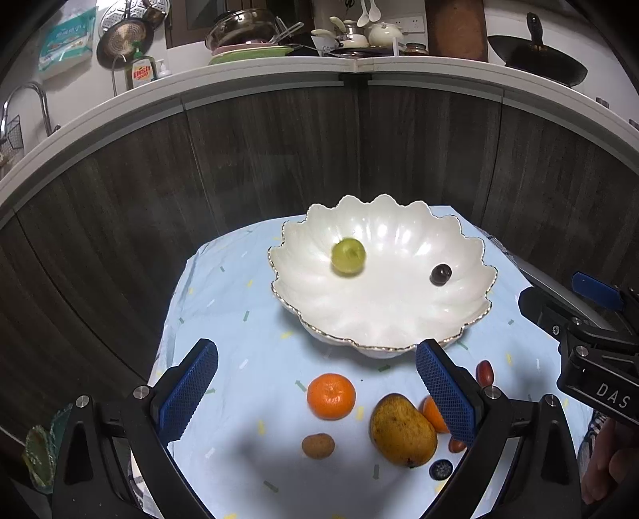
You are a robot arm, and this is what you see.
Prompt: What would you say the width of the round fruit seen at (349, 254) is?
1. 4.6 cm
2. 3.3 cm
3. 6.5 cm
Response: 1

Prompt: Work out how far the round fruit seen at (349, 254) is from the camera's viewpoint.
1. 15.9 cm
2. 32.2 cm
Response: 2

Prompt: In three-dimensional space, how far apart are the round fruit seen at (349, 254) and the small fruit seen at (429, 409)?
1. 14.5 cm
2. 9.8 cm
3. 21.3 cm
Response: 3

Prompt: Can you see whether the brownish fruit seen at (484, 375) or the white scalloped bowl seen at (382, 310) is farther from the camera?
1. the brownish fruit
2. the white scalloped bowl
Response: 2

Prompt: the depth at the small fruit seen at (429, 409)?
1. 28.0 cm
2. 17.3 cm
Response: 2

